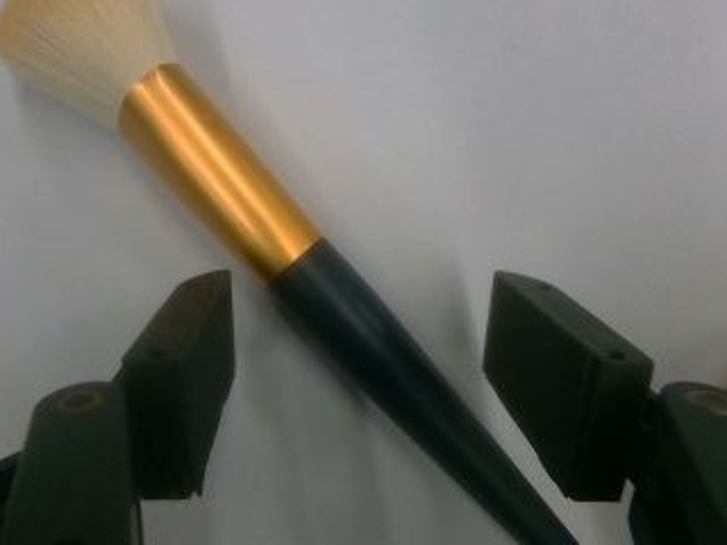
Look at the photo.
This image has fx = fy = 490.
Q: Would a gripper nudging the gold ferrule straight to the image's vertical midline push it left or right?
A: Right.
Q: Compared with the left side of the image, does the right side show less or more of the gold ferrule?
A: Less.
